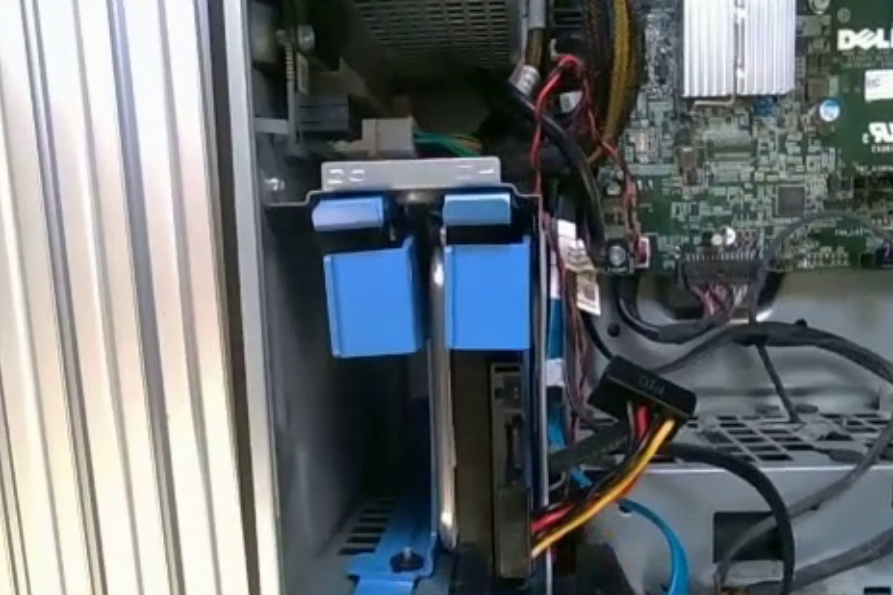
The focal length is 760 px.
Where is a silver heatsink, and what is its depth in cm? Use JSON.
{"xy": [738, 25], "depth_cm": 30.3}
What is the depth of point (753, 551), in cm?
25.0
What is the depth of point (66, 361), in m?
0.366
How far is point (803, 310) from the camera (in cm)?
33.4
